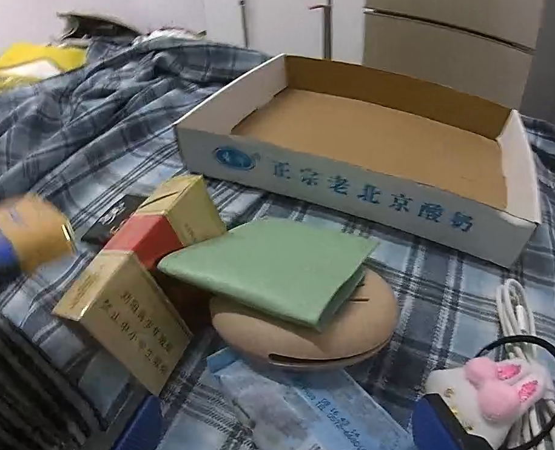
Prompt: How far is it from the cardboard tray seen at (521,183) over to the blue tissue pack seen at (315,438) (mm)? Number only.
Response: 224

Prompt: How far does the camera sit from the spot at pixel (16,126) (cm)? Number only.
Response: 32

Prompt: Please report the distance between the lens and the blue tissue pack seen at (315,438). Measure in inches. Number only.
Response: 4

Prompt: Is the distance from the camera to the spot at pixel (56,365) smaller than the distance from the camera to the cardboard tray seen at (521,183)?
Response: Yes.

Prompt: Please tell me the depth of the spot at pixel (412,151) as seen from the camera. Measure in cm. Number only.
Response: 29

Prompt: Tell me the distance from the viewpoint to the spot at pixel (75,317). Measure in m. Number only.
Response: 0.12

